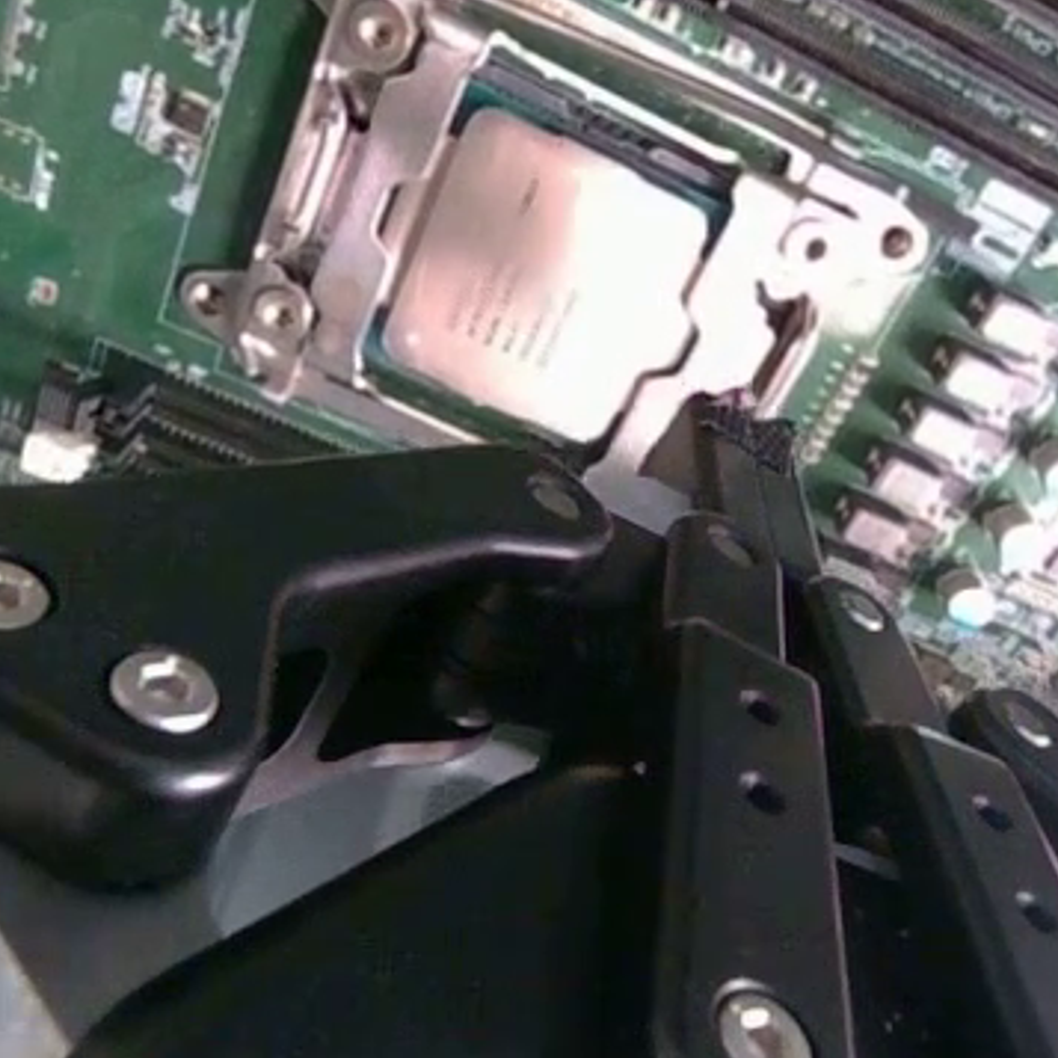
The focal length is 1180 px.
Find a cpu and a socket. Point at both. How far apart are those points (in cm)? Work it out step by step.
Cpu: at (549, 256), depth ≈ 17.5 cm
Socket: at (611, 125), depth ≈ 17.1 cm
Gap across the image ≈ 2.0 cm
Depth gap = 17.5 − 17.1 = 0.4 cm
Distance = √(gap across the image² + depth gap²) = √(2.0² + 0.4²) = 2.0 cm
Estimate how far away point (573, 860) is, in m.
0.079
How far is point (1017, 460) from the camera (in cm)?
19.9
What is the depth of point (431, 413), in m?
0.195
